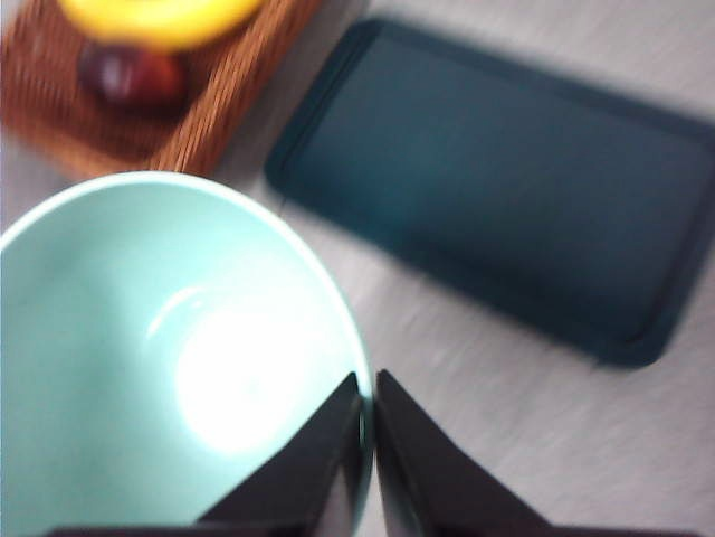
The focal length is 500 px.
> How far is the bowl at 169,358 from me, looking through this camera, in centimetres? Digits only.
17.4
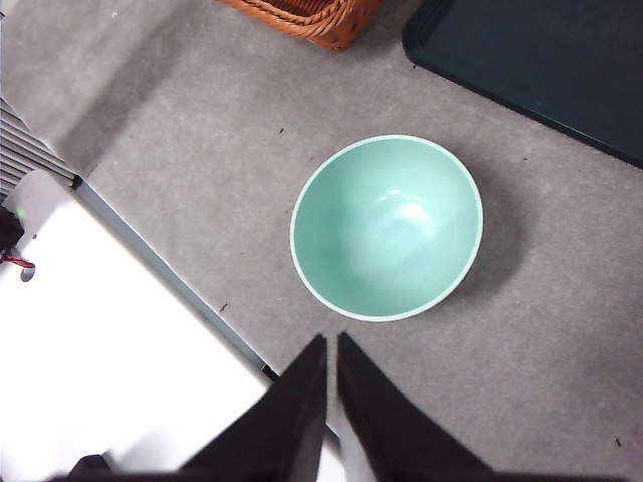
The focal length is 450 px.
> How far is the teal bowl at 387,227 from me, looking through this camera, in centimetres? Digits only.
32.9
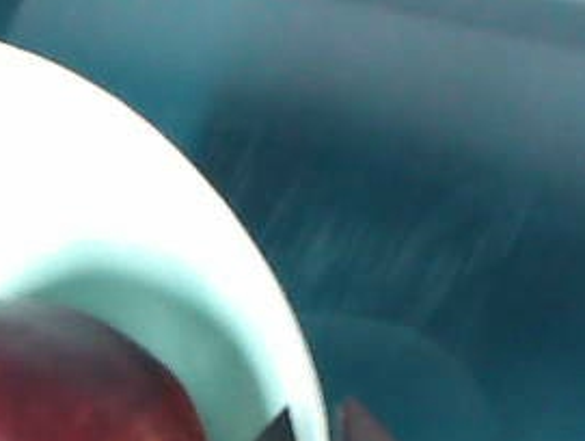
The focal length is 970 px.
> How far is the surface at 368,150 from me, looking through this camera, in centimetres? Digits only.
24.8
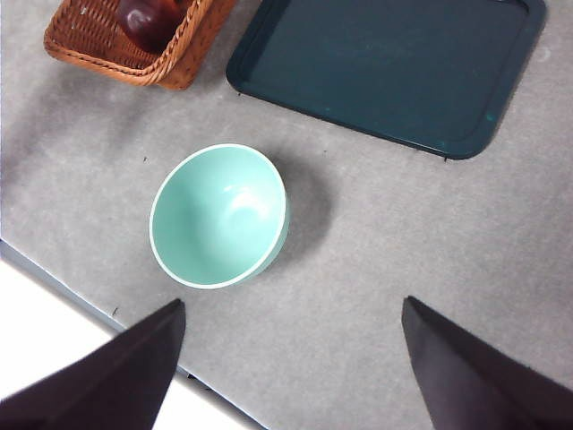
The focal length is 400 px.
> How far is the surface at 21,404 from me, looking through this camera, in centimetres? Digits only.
7.1
